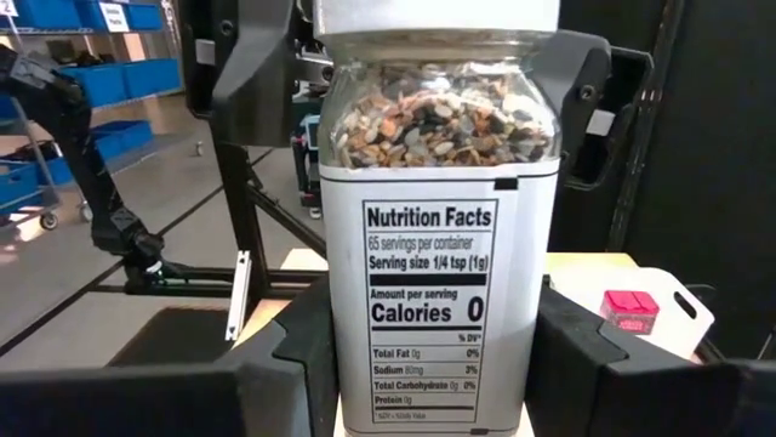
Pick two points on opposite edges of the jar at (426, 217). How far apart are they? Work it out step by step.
Real size ≈ 4.1 cm
Endpoints: (324, 220), (551, 215)
Apparent size = √((551 - 324)² + (220 - 215)²) = 227 px
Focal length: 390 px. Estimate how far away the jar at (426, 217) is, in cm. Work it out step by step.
Distance from the camera = focal length × real size / apparent size = 390 × 4.1 / 227 = 7.0 cm
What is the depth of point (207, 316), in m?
2.011
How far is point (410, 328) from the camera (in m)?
0.075
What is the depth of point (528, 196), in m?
0.067
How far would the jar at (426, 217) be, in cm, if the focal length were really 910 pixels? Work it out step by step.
Distance from the camera = focal length × real size / apparent size = 910 × 4.1 / 227 = 16.4 cm
